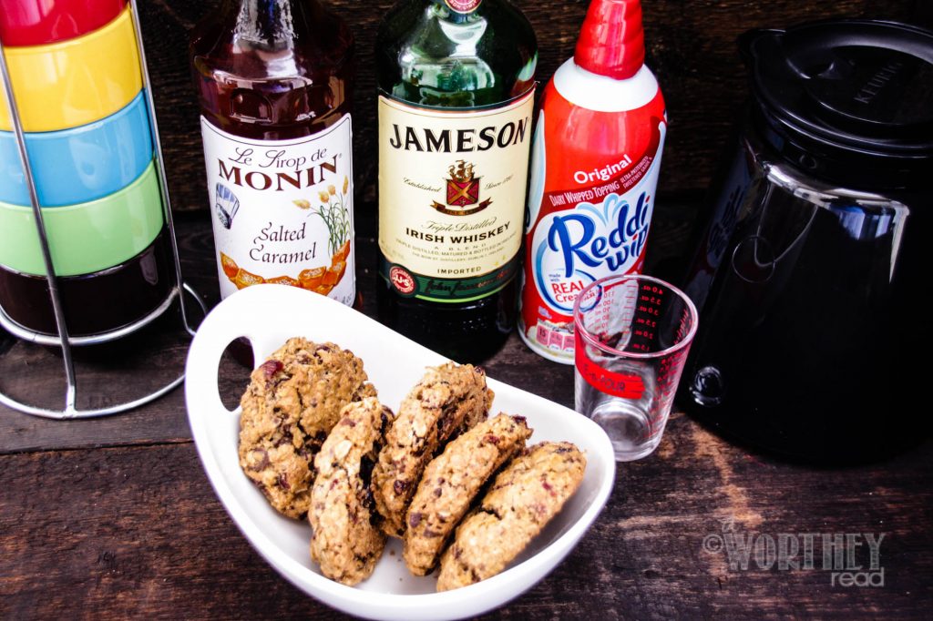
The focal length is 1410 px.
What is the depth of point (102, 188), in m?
0.576
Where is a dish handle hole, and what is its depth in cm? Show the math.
Location: (234, 372)
Endpoints: (228, 410), (241, 337)
Span in pixels = sqrt((241 - 228)^2 + (410 - 337)^2) = 74 px
Real span ≈ 3.4 cm
Distance from the camera = focal length * real span / span in pixels = 1410 * 3.4 / 74 = 64.8 cm
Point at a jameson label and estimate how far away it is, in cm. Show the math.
Location: (452, 198)
Endpoints: (440, 300), (461, 112)
Span in pixels = sqrt((461 - 440)^2 + (300 - 112)^2) = 189 px
Real span ≈ 8.1 cm
Distance from the camera = focal length * real span / span in pixels = 1410 * 8.1 / 189 = 60.4 cm
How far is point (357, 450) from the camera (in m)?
0.518
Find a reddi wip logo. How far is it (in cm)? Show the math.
Location: (589, 245)
Endpoints: (536, 285), (651, 198)
Span in pixels = sqrt((651 - 536)^2 + (285 - 198)^2) = 144 px
Real span ≈ 6.5 cm
Distance from the camera = focal length * real span / span in pixels = 1410 * 6.5 / 144 = 63.6 cm
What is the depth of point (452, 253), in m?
0.612
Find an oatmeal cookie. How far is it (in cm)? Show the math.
Location: (349, 494)
Endpoints: (340, 582), (358, 401)
Span in pixels = sqrt((358 - 340)^2 + (582 - 401)^2) = 182 px
Real span ≈ 6.7 cm
Distance from the camera = focal length * real span / span in pixels = 1410 * 6.7 / 182 = 51.9 cm
